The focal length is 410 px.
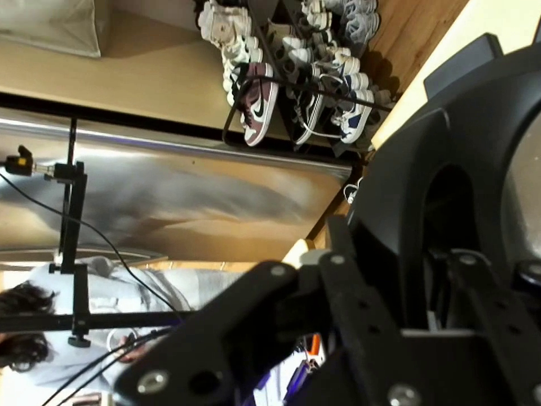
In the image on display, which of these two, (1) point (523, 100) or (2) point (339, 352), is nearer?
(2) point (339, 352)

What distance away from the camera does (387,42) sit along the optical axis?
5.733ft

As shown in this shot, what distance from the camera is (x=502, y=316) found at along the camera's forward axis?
8.9 centimetres

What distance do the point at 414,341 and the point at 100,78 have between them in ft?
5.30

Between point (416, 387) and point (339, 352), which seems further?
point (339, 352)

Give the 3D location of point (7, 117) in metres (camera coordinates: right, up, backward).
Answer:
(-0.796, 0.260, -1.335)

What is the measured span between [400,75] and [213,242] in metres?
1.20

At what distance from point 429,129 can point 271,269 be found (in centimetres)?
8.4

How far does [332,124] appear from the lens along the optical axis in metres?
1.67

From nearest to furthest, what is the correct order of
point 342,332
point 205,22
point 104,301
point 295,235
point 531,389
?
1. point 531,389
2. point 342,332
3. point 104,301
4. point 205,22
5. point 295,235

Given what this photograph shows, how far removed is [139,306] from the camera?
1304 mm

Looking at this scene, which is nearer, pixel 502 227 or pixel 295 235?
pixel 502 227

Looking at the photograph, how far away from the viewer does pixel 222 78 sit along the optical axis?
1777 mm

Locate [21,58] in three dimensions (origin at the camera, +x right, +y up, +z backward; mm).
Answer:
(-802, 468, -1418)

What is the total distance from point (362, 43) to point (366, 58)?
6.7cm

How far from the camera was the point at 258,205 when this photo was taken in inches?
75.93

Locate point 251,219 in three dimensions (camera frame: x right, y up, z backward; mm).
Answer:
(-88, -78, -2018)

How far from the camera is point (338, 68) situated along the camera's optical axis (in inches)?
62.87

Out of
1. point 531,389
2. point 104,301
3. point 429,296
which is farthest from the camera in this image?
point 104,301

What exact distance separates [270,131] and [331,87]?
29.4 centimetres

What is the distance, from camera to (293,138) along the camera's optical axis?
1.67 metres

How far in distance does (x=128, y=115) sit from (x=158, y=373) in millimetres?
1545

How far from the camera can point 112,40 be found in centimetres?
165.7
